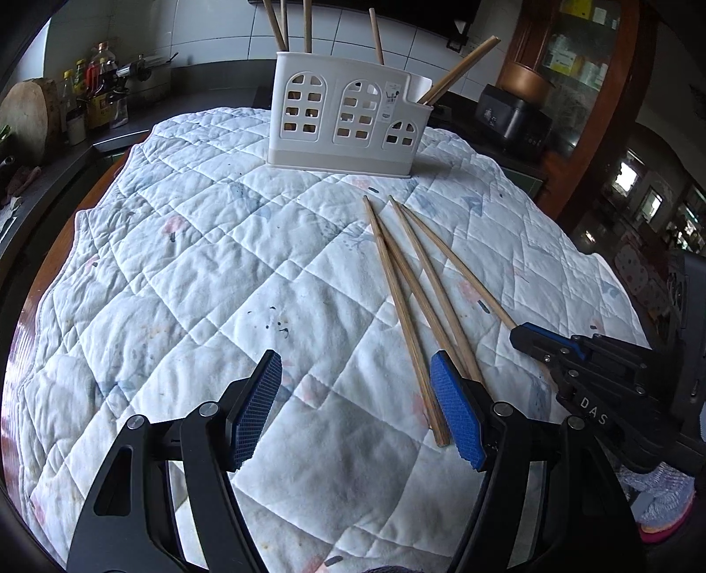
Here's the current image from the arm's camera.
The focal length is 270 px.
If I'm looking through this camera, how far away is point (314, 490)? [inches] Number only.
4.1
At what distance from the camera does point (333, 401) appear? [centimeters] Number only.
14.2
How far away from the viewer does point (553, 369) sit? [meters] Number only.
0.134
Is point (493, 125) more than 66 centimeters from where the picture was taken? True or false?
True
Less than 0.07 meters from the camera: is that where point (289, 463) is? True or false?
False
